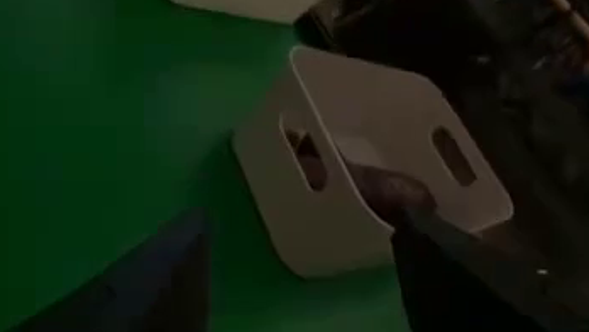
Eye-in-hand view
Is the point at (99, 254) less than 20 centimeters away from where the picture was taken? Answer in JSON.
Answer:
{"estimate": false}
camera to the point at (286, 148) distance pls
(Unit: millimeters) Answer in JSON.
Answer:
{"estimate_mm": 345}
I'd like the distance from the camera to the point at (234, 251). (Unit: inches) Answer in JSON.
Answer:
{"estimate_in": 13.2}
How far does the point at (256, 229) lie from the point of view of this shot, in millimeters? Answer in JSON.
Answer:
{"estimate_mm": 359}
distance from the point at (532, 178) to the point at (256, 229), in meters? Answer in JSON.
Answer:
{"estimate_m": 2.618}
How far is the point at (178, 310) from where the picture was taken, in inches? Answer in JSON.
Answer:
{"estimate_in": 3.1}
